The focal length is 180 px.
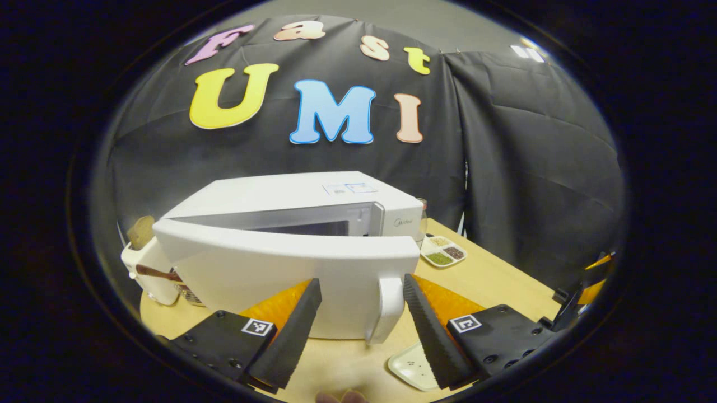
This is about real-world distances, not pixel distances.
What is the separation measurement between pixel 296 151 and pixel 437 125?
0.803 m

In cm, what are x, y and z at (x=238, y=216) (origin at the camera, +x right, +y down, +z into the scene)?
(-15.9, 1.9, 19.7)

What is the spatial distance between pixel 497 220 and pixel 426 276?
66.2 cm

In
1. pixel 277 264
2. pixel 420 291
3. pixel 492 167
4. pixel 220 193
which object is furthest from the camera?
pixel 492 167

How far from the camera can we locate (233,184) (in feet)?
1.110

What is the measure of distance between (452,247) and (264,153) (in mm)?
789

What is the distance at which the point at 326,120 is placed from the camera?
639 millimetres

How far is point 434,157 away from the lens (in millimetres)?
922

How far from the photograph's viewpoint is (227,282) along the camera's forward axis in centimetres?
12.9

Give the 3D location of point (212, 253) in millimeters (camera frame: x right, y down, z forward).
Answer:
(-136, 52, 118)

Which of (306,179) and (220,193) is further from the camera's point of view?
(306,179)

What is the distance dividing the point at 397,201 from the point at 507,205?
0.841 m

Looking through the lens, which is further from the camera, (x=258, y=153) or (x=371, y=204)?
(x=258, y=153)

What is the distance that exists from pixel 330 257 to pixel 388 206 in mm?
147

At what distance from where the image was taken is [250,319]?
0.062 metres

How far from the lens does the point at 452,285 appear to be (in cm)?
37.8

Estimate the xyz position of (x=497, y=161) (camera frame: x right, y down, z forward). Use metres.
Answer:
(0.745, -0.262, 0.719)

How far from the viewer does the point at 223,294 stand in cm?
13.5

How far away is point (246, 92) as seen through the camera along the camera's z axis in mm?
435

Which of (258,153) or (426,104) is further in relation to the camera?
(426,104)

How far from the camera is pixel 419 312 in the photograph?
0.285 ft

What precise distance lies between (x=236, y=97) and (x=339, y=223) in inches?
26.26

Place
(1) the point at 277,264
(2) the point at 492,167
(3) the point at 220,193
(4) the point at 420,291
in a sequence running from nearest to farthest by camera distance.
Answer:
(4) the point at 420,291, (1) the point at 277,264, (3) the point at 220,193, (2) the point at 492,167
